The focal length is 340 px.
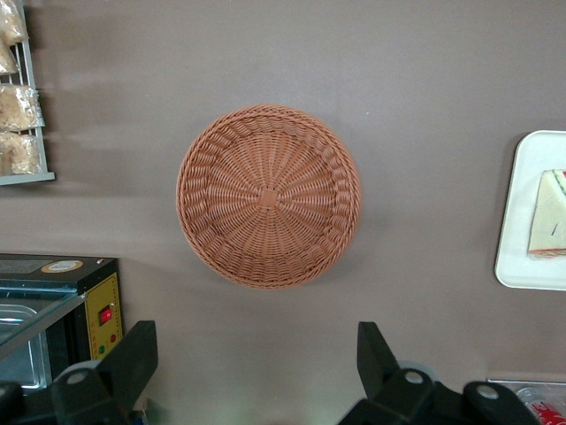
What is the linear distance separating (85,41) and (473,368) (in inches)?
35.07

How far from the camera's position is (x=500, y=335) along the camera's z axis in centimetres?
61.9

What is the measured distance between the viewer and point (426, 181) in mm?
572

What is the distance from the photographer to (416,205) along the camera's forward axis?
0.581m

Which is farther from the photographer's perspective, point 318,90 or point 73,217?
point 73,217

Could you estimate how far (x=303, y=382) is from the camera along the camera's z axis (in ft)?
2.178

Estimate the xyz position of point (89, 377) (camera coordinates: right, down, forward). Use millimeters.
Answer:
(-61, 50, 107)

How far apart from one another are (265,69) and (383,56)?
0.187 meters

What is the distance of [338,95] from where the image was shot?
0.552 metres

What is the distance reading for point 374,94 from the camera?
1.800ft

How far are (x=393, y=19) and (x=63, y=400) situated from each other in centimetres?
60.2

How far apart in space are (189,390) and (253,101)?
0.567m

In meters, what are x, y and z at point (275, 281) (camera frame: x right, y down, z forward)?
(-0.016, 0.106, 0.571)

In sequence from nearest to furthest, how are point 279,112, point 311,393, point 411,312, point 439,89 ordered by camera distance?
point 279,112 < point 439,89 < point 411,312 < point 311,393

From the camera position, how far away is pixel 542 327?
0.611 metres

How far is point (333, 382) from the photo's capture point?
66.0 centimetres

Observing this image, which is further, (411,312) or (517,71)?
(411,312)

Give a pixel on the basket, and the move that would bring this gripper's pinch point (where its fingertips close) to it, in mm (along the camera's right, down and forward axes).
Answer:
(269, 197), offset (-15, -86, 417)
